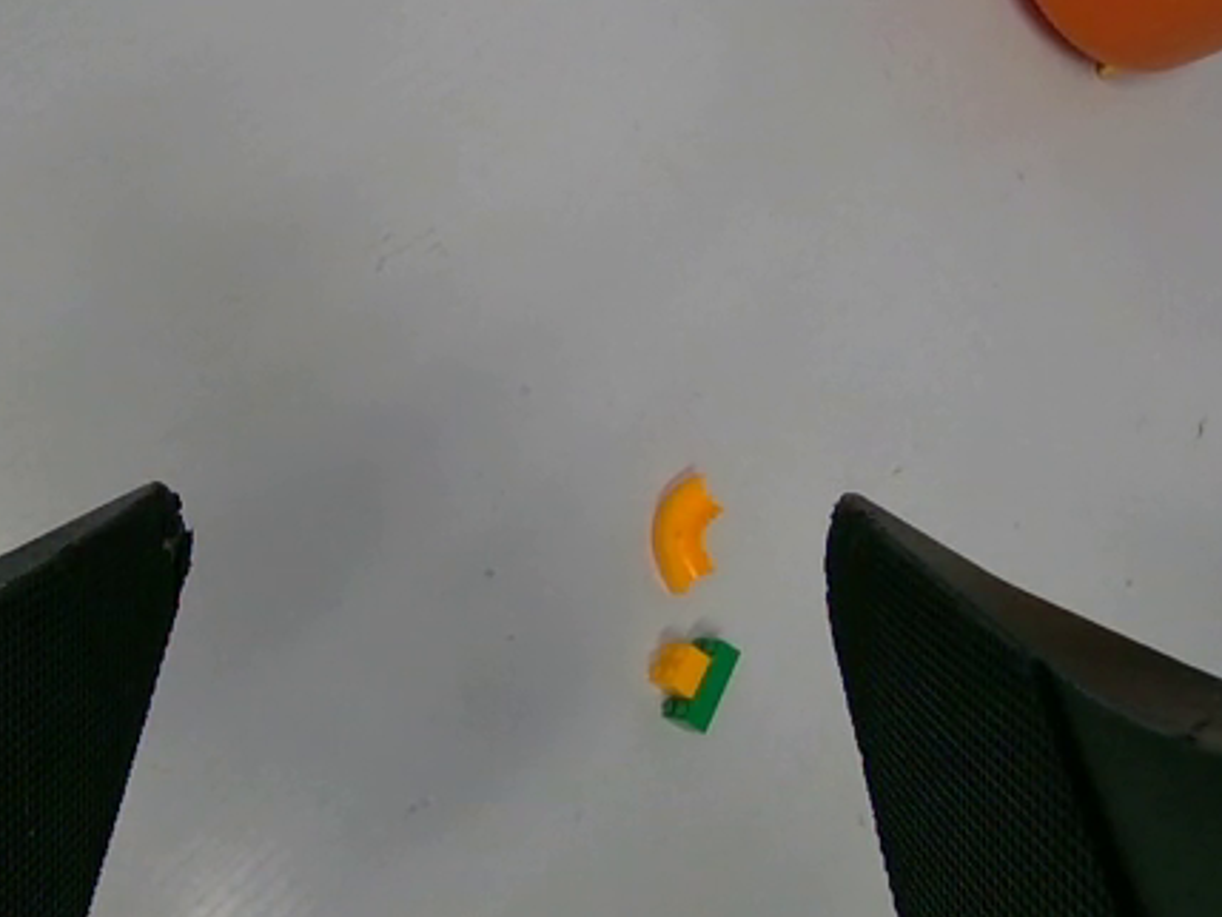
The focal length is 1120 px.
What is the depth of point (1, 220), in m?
0.329
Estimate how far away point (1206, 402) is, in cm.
54.4
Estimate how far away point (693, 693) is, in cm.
38.5
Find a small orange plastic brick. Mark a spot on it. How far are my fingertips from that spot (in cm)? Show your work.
Where the fingertips would meet: at (498, 509), depth ≈ 14.9 cm
Small orange plastic brick: at (690, 511), depth ≈ 40.5 cm
Forward = object depth - fingertip depth = 40.5 - 14.9 = 25.6 cm
Right of the fingertips ≈ 6.0 cm
Down from the fingertips ≈ 3.1 cm
Straight-line distance = √(forward² + right² + down²) = √(25.6² + 6.0² + 3.1²) = 26.5 cm
